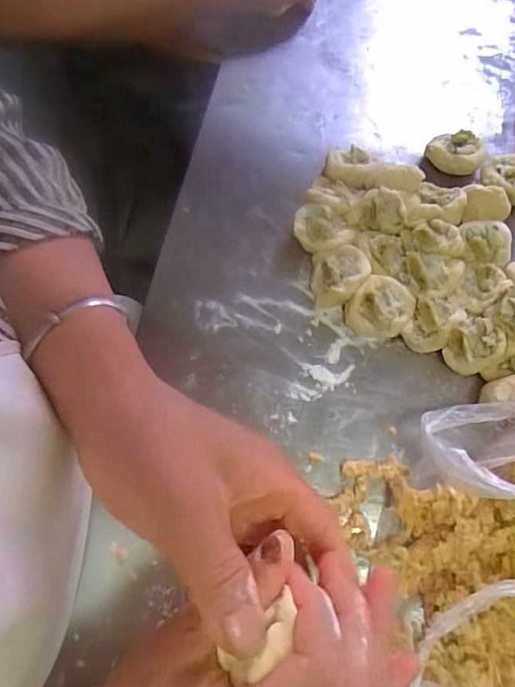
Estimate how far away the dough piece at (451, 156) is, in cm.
44.1
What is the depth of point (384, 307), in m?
0.373
